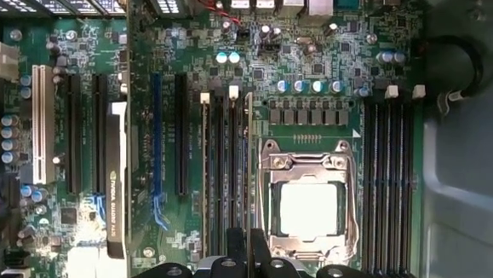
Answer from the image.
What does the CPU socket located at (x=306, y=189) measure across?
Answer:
2.9 inches.
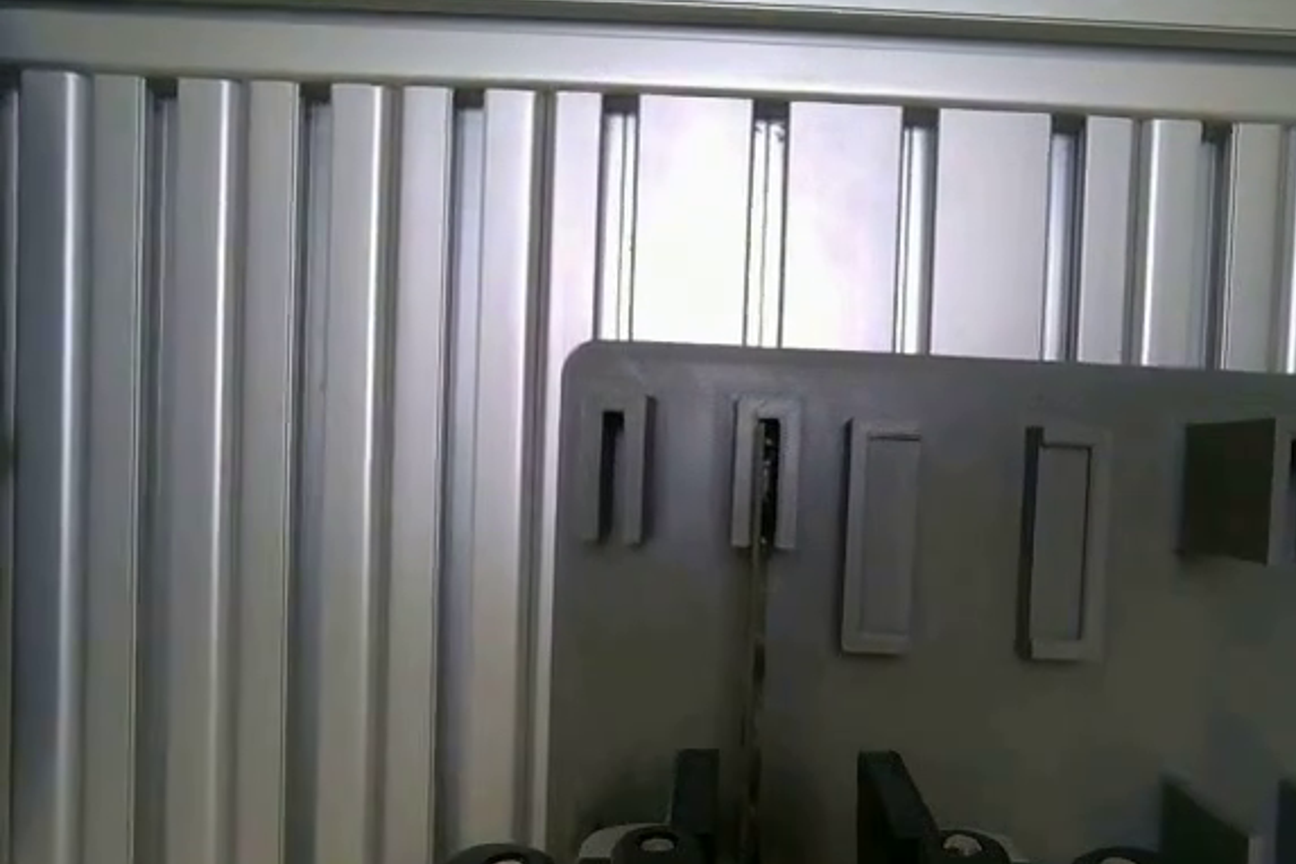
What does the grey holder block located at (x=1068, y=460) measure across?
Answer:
0.8 inches.
